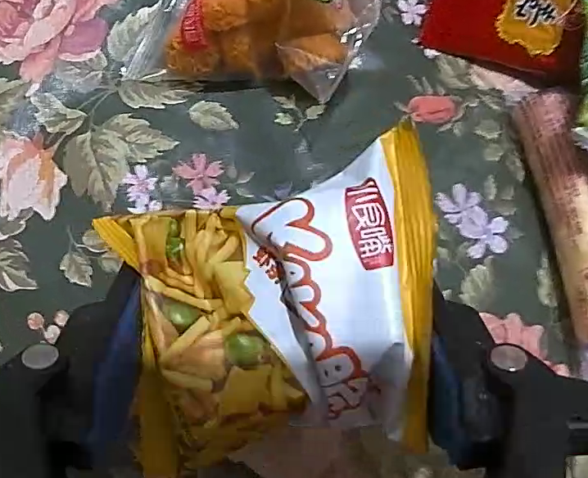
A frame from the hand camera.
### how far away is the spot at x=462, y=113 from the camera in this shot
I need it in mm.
184 millimeters from the camera.

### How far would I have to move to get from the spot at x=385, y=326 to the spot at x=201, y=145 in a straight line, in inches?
About 4.3 inches.

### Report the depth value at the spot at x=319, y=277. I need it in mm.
Approximately 93 millimeters.

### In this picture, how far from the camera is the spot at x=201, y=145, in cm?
Roughly 17.6 centimeters from the viewpoint.

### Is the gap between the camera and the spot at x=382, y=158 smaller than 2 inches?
no

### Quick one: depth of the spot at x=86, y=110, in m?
Maybe 0.173 meters.

